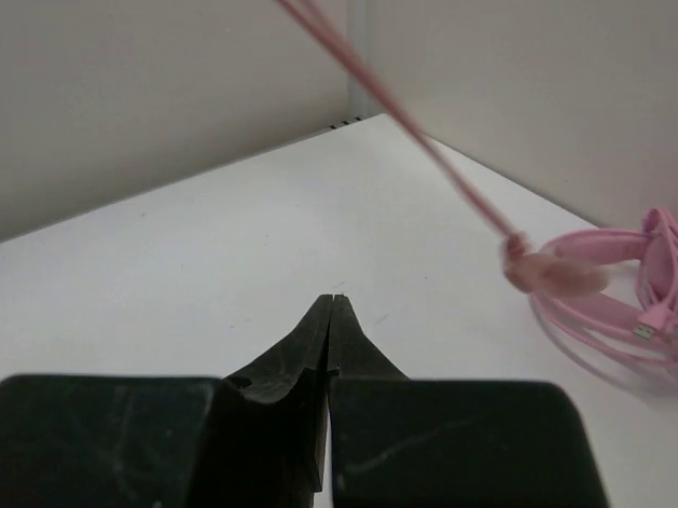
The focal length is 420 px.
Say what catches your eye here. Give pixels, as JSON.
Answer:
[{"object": "thin pink cable", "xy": [426, 147]}]

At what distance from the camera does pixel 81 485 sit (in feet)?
0.097

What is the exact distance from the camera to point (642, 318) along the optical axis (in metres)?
0.330

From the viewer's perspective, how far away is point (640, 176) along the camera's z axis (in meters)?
0.460

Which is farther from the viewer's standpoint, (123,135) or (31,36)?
(123,135)

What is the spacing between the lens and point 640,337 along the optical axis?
0.323 m

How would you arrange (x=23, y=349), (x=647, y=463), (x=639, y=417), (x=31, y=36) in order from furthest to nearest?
(x=31, y=36)
(x=23, y=349)
(x=639, y=417)
(x=647, y=463)

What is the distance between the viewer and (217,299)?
1.465ft

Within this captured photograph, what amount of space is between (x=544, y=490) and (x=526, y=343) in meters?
0.411

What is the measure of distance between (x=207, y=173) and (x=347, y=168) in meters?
0.209

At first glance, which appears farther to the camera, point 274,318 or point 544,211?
point 544,211

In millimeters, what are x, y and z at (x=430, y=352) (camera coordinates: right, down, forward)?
(86, 92, 394)

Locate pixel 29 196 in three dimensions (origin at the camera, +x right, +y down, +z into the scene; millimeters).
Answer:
(-408, -75, 561)

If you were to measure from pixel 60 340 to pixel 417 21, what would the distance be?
2.043ft

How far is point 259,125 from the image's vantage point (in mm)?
711

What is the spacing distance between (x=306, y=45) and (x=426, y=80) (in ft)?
0.669

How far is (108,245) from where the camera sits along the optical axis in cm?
51.2

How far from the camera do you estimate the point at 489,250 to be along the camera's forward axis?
49.6 centimetres
